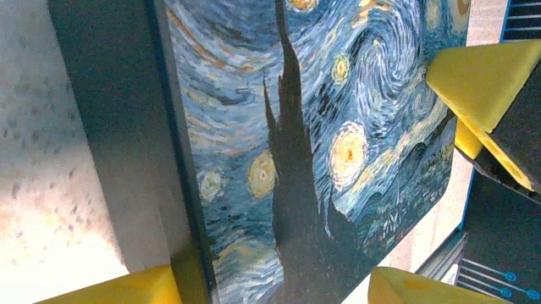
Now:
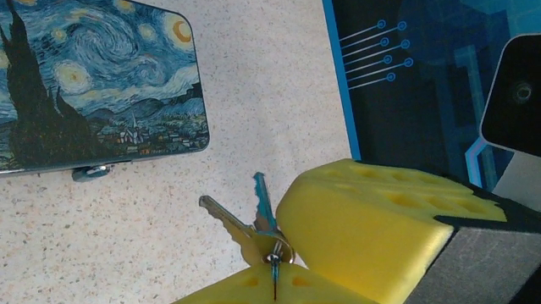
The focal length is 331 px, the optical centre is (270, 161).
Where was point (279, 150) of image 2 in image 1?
hidden
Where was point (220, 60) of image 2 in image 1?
hidden
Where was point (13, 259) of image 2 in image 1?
hidden
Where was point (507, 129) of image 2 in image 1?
moved
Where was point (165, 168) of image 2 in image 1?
hidden
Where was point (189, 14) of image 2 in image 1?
out of view
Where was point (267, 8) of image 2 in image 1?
out of view
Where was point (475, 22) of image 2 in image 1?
out of view
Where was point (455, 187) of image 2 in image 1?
moved
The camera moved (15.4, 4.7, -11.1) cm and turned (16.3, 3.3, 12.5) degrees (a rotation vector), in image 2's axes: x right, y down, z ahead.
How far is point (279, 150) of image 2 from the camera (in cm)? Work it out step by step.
Same point in image 1: hidden, so can't triangulate
Estimated depth ≈ 51.1 cm
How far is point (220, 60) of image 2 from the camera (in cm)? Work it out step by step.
Same point in image 1: hidden, so can't triangulate
Estimated depth ≈ 43.8 cm
